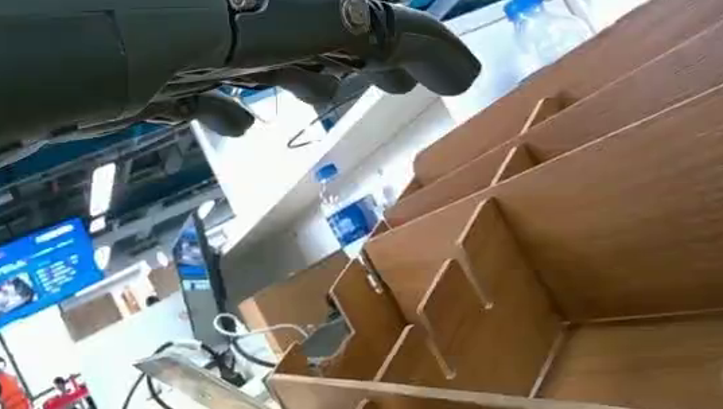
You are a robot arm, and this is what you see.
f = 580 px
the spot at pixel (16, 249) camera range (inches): 216.2
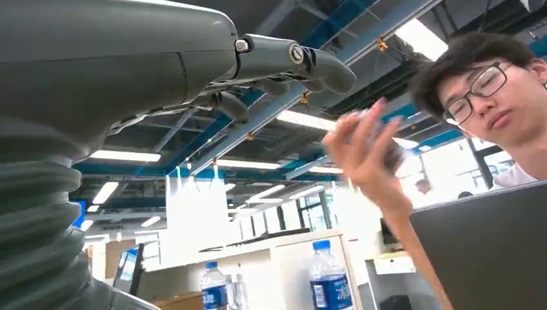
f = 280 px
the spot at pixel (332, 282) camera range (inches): 18.5
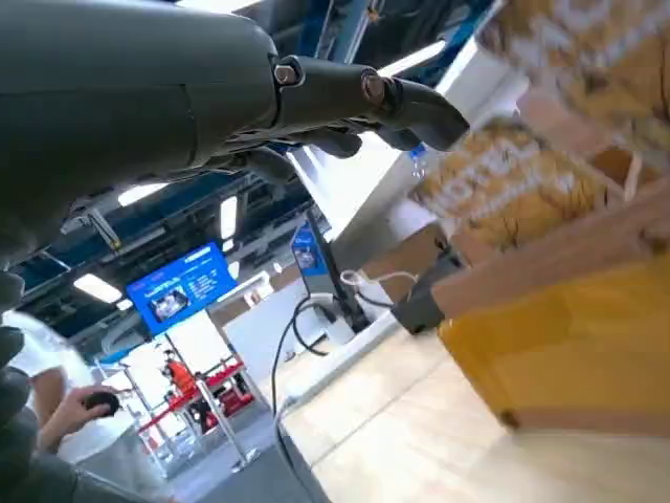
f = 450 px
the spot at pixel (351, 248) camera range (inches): 53.5
